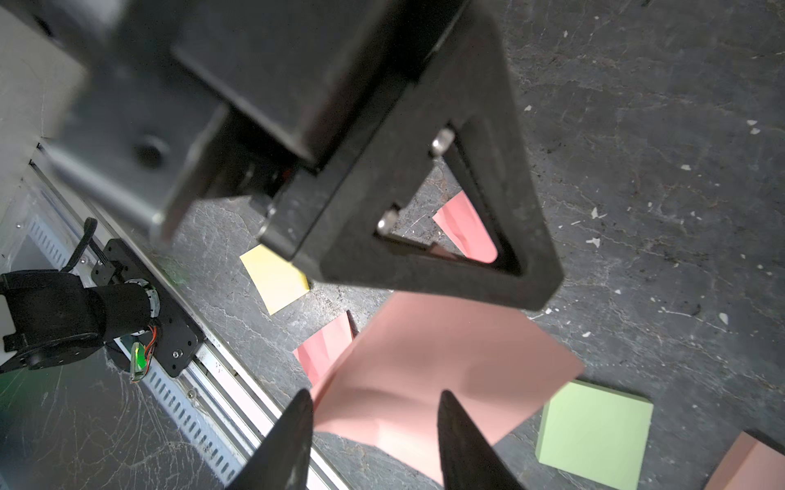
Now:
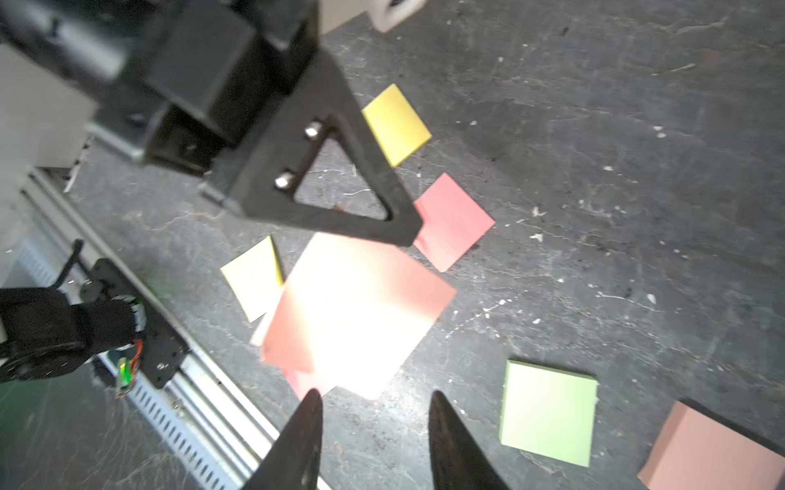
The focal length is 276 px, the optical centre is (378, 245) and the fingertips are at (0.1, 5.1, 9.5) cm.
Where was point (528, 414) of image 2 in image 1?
[569, 432]
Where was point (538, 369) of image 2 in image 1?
[584, 386]
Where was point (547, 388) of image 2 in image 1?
[592, 406]
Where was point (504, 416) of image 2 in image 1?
[543, 432]
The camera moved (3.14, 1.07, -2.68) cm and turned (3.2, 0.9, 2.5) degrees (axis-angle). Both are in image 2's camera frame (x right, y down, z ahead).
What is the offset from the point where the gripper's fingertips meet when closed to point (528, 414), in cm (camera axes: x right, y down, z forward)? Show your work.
Match in image 1: (569, 432)
Lens distortion: small
With the camera's turn undone = (569, 432) rotated by (-3.2, -0.9, -2.5) degrees = (579, 444)
Shift in x = 579 - 528 = 51 px
Pixels from centre = 579 - 378 = 201 px
Depth = (focal length · move right - pixels from centre · move ahead) / shift = (276 · 3.14 - 201 · (-2.68)) / 51 = (866.64 - (-538.68)) / 51 = 1405.32 / 51 = 27.6 cm
Right of the camera ≈ 15.2 cm
Down from the camera ≈ 15.9 cm
From the fingertips = (right, down, depth) - fingertips = (15.2, 15.9, 27.6) - (0.1, 5.1, 9.5) = (15.1, 10.8, 18.1) cm
Between the fingers? no
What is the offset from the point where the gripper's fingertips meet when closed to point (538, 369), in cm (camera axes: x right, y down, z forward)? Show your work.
Match in image 1: (584, 386)
Lens distortion: small
With the camera's turn undone = (584, 386) rotated by (-3.2, -0.9, -2.5) degrees = (590, 395)
Shift in x = 590 - 538 = 52 px
Pixels from centre = 590 - 378 = 212 px
Depth = (focal length · move right - pixels from centre · move ahead) / shift = (276 · 3.14 - 212 · (-2.68)) / 52 = (866.64 - (-568.16)) / 52 = 1434.8 / 52 = 27.6 cm
Right of the camera ≈ 16.1 cm
Down from the camera ≈ 11.6 cm
From the fingertips = (right, down, depth) - fingertips = (16.1, 11.6, 27.6) - (0.1, 5.1, 9.5) = (16.0, 6.5, 18.1) cm
Between the fingers? no
